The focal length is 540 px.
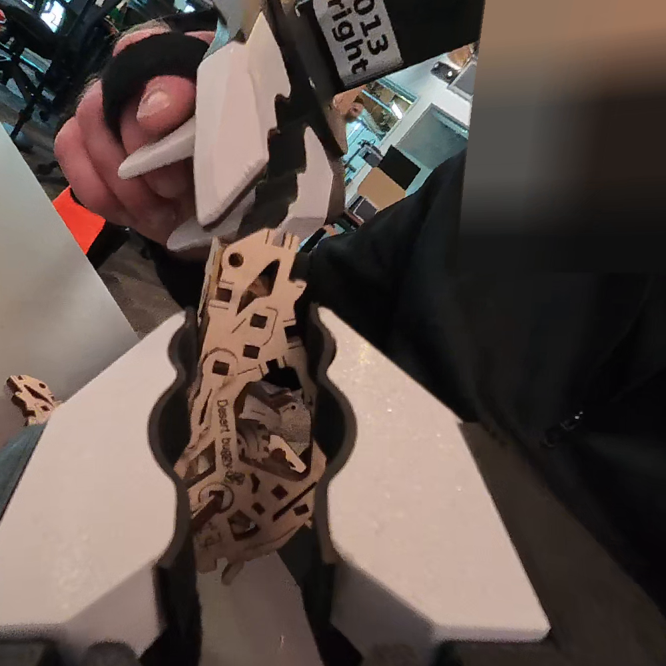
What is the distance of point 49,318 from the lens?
0.985 feet

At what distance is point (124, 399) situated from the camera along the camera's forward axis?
0.306 feet

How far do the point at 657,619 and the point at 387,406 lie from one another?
4.7 centimetres

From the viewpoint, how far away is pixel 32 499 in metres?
0.071

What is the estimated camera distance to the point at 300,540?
0.308m

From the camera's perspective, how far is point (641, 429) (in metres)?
0.291

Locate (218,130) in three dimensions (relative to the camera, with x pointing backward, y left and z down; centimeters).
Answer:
(-14.3, 3.2, -5.3)

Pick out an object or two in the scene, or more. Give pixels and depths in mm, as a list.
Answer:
- half-built wooden model (248, 428): 144 mm

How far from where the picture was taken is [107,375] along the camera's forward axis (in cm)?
9.9

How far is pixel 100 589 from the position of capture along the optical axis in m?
0.060

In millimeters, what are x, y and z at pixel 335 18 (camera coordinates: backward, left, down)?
(-245, 3, -134)

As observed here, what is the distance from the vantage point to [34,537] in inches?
2.58
